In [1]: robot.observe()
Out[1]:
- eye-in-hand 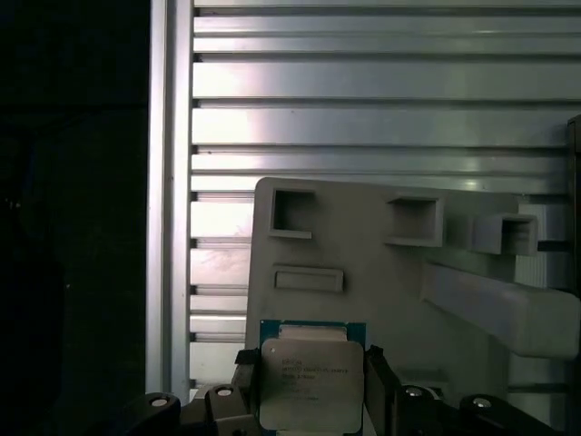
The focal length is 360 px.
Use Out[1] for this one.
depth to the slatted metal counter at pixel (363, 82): 30.6 centimetres.
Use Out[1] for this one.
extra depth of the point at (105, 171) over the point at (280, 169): 82.9 centimetres.
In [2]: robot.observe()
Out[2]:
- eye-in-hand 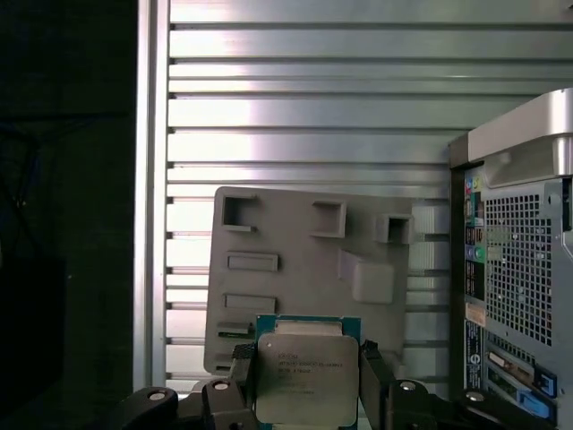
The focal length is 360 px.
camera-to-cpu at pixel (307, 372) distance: 14.8 centimetres.
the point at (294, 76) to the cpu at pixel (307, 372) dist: 34.0 centimetres.
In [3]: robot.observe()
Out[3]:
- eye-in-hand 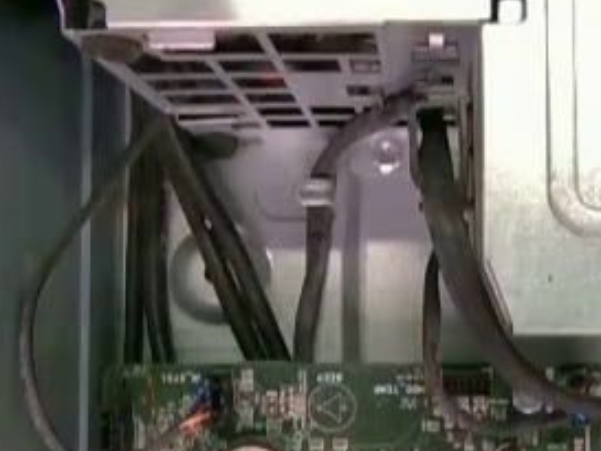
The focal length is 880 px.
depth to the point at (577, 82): 14.4 centimetres.
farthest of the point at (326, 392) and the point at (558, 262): The point at (326, 392).
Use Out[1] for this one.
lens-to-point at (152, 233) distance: 30.6 centimetres.
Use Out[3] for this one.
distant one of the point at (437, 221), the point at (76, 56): The point at (76, 56).
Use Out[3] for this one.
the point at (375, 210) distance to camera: 24.2 centimetres.
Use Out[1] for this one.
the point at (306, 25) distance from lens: 30.7 centimetres.
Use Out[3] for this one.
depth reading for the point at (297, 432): 22.5 centimetres.
